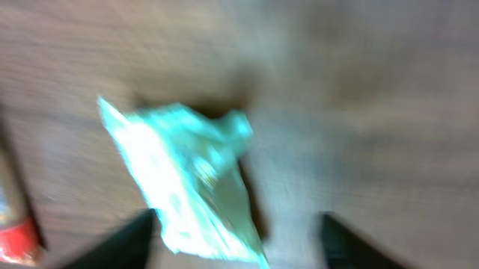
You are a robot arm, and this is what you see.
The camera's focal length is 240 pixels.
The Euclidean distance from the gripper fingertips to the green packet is 4.0 centimeters.
